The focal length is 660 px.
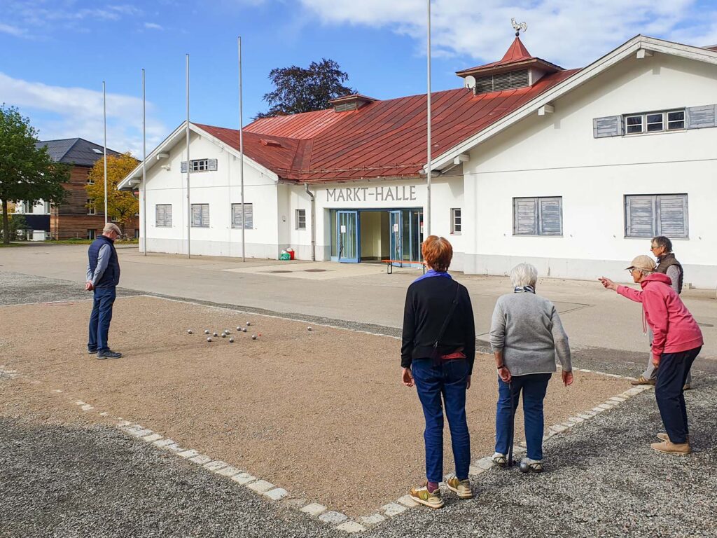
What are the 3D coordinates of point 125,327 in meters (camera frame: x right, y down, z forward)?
(-3.96, 0.99, 11.18)

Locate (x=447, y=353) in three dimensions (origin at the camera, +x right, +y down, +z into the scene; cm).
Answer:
(57, 55, 426)

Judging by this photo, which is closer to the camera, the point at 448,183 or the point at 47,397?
the point at 47,397

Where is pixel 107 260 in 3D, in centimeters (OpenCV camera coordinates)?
(-341, -12, 893)

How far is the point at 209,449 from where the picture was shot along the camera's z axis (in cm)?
527

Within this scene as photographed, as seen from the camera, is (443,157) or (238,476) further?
(443,157)

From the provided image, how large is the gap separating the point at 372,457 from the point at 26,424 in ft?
10.6

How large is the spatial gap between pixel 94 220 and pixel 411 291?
207 feet

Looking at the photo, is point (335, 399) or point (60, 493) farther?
point (335, 399)

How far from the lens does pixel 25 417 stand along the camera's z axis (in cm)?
616

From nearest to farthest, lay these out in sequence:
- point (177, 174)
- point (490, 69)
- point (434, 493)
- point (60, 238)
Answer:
point (434, 493)
point (490, 69)
point (177, 174)
point (60, 238)

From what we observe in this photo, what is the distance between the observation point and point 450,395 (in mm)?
4320

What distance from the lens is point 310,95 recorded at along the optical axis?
172 ft

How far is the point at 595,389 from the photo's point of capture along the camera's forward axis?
7.13 m

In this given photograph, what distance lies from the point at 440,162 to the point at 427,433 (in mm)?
17816

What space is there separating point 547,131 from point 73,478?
17.5m

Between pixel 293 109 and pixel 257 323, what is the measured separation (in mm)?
43254

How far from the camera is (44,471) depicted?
479 cm

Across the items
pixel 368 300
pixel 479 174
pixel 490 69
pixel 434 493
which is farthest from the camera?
pixel 490 69

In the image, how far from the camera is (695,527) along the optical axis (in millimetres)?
3863

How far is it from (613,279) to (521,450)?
14378 millimetres

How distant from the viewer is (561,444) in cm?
538

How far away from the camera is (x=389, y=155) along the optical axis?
84.8ft
